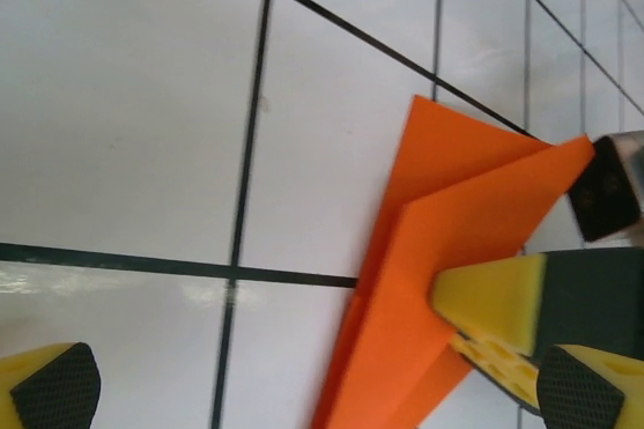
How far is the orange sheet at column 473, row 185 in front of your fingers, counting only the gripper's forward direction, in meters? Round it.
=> 0.11
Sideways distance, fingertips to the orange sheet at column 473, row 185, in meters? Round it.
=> right 0.07
